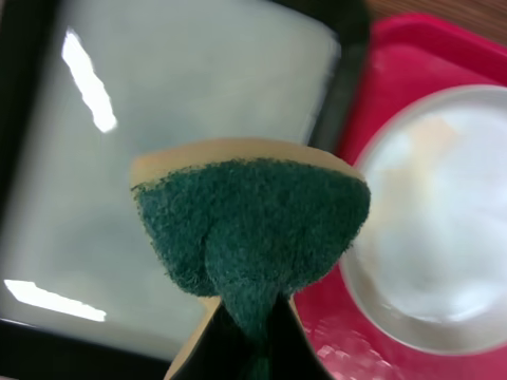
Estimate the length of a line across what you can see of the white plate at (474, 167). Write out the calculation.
True span: about 19.8 cm
Edge pixels: (450, 352), (490, 85)
Apparent span = sqrt((490 - 450)^2 + (352 - 85)^2) = 270 px
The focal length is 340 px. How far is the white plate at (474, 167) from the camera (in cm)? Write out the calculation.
Distance = focal length * true span / apparent span = 340 * 19.8 / 270 = 24.9 cm
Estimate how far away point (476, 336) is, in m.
0.26
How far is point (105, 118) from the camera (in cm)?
21.7
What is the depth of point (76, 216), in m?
0.22
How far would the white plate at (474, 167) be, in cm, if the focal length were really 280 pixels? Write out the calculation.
Distance = focal length * true span / apparent span = 280 * 19.8 / 270 = 20.5 cm
